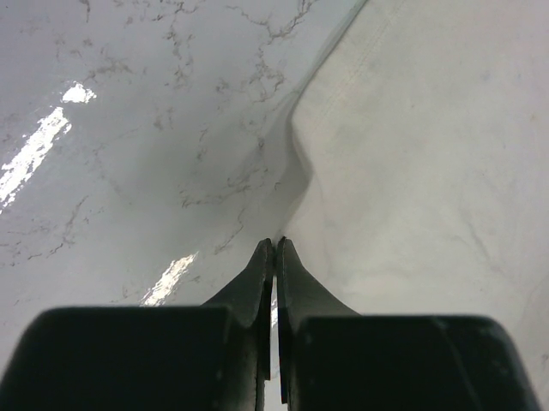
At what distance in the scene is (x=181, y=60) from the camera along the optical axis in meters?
0.151

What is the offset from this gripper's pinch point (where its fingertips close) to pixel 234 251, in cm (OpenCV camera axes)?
(-2.3, 0.6, 3.4)

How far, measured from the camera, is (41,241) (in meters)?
0.144

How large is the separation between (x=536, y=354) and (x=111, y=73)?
463mm

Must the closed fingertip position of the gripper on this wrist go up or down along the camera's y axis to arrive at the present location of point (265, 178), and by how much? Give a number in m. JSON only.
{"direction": "up", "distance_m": 0.034}

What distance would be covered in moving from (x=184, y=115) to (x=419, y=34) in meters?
0.150

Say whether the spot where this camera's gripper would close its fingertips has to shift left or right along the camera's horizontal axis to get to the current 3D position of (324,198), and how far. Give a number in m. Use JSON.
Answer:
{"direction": "right", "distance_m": 0.029}

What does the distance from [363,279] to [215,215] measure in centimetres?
11.4

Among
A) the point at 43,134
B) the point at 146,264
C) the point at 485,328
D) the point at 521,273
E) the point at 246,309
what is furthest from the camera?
the point at 521,273

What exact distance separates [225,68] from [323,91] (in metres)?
0.056

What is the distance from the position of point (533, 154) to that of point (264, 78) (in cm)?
24.5

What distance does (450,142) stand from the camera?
234mm

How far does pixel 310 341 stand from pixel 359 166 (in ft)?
0.590

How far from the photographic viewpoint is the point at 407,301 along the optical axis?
251 mm

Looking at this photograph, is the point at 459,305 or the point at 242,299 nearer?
the point at 242,299

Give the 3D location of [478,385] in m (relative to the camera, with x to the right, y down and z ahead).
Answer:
(0.018, 0.016, 0.030)

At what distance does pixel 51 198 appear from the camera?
0.466 ft

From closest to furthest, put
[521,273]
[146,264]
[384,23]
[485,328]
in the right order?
[485,328], [146,264], [384,23], [521,273]

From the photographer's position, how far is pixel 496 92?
24.2 cm

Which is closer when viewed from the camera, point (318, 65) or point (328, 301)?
point (328, 301)

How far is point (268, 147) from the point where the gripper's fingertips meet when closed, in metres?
0.058

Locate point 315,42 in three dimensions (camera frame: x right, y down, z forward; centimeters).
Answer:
(1.9, -8.7, 17.6)

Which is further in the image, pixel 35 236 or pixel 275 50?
pixel 275 50

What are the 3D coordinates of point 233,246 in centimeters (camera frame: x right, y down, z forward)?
(-2.5, 2.1, 18.2)

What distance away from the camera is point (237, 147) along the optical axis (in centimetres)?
17.1

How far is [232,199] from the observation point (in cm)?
17.6

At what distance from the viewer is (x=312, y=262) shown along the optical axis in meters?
0.207
